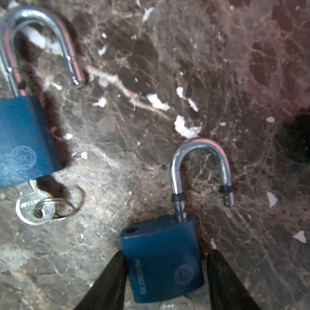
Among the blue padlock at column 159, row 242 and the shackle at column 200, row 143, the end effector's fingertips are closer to the blue padlock.
